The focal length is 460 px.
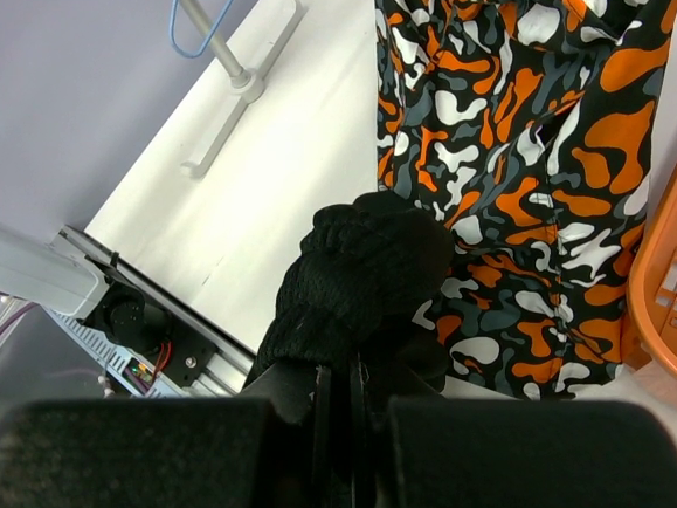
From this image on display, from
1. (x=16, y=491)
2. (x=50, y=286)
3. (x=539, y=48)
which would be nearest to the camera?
(x=16, y=491)

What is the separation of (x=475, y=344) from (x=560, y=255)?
0.180 meters

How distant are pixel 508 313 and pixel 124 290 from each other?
436 millimetres

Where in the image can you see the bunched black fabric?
[359,270]

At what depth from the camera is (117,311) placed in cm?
53.1

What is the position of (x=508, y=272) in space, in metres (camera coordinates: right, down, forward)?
(0.167, 0.018, 0.446)

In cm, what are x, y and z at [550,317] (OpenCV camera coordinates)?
(21.4, 6.4, 45.6)

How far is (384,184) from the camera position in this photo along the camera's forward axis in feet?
1.879

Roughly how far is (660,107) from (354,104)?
15.77 inches

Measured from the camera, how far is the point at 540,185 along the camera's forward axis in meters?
0.311

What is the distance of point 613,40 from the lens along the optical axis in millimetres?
267

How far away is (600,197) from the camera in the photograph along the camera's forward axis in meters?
0.308

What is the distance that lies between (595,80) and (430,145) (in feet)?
0.775

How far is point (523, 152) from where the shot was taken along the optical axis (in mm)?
328

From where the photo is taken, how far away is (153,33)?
78.0 centimetres

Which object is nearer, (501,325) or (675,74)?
(501,325)

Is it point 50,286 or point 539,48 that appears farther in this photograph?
point 50,286

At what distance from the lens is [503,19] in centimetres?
36.4
